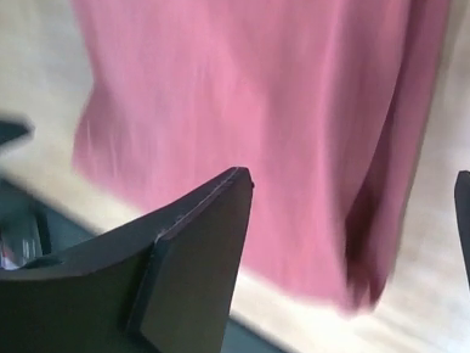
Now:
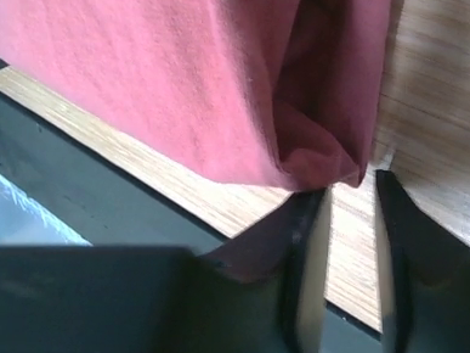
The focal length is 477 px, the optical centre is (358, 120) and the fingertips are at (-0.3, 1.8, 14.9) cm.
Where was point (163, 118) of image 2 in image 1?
[265, 250]
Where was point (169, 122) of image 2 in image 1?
[268, 252]
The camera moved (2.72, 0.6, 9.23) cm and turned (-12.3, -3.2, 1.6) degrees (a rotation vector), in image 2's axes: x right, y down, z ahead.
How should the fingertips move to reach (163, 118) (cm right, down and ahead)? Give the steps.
Match in image 1: (265, 250)
Lens distortion: small
Without the rotation = (265, 250) rotated by (12.3, 3.2, -1.6) degrees = (297, 146)
Parallax in x = 297 - 163 = 134 px
Pixels from centre = 297 - 358 = -61 px
Depth = (focal length * move right - pixels from centre * move ahead) / parallax = (477 * 2.72 - (-61) * 9.23) / 134 = (1297.44 - (-563.03)) / 134 = 1860.47 / 134 = 13.9 cm
Right of the camera = (x - centre x) * depth / focal length = (163 - 358) * 13.9 / 477 = -5.7 cm
Down from the camera = (y - centre y) * depth / focal length = (118 - 120) * 13.9 / 477 = -0.1 cm
From the fingertips = (right, down, depth) - fingertips = (-5.7, -0.1, 13.9) - (-0.3, 1.8, 14.9) = (-5.4, -1.9, -1.0) cm
Between the fingers? no
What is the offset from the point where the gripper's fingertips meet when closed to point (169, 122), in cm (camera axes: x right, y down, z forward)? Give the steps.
Match in image 1: (268, 252)
Lens distortion: small
Without the rotation = (268, 252) rotated by (12.3, 3.2, -1.6) degrees = (300, 148)
Parallax in x = 300 - 169 = 131 px
Pixels from centre = 300 - 358 = -58 px
Depth = (focal length * move right - pixels from centre * move ahead) / parallax = (477 * 2.72 - (-58) * 9.23) / 131 = (1297.44 - (-535.34)) / 131 = 1832.78 / 131 = 14.0 cm
Right of the camera = (x - centre x) * depth / focal length = (169 - 358) * 14.0 / 477 = -5.5 cm
Down from the camera = (y - centre y) * depth / focal length = (122 - 120) * 14.0 / 477 = 0.1 cm
From the fingertips = (right, down, depth) - fingertips = (-5.5, 0.1, 14.0) - (-0.3, 1.8, 14.9) = (-5.2, -1.7, -0.9) cm
Between the fingers? no
